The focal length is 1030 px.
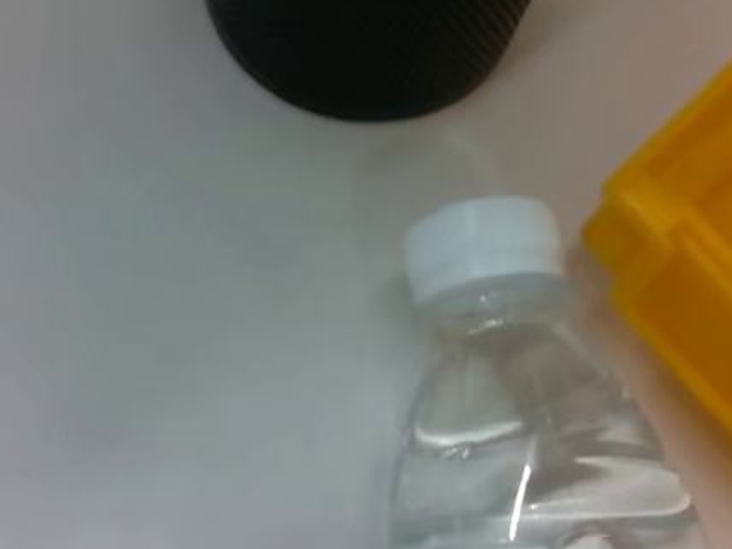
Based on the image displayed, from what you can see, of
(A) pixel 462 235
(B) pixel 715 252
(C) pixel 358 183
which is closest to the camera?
(B) pixel 715 252

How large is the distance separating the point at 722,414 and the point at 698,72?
101 mm

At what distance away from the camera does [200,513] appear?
8.51 inches

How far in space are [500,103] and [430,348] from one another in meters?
0.066

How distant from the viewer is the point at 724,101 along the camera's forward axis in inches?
7.37

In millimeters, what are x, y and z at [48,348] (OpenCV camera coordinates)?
(-68, 16, 222)

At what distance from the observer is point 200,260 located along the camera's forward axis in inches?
9.16

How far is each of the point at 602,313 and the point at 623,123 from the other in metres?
0.050

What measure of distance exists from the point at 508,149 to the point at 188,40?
0.266 ft

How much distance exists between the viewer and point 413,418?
0.225m

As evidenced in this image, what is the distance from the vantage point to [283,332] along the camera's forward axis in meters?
0.230

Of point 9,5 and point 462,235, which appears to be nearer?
point 462,235

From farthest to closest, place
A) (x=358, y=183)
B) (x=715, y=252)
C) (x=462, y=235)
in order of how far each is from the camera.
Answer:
(x=358, y=183)
(x=462, y=235)
(x=715, y=252)

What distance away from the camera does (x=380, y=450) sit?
22.5cm

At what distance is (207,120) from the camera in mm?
243

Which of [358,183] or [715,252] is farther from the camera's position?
[358,183]

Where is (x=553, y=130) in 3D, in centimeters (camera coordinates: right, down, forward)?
(4.5, -3.5, 25.4)

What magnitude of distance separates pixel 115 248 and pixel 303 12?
0.223 ft

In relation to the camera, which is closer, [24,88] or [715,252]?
[715,252]

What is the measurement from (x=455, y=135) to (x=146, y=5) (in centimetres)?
8.1

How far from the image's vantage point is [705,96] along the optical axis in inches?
7.35

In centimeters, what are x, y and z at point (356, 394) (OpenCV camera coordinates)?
(-0.2, 2.7, 22.8)

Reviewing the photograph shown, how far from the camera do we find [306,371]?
22.8cm
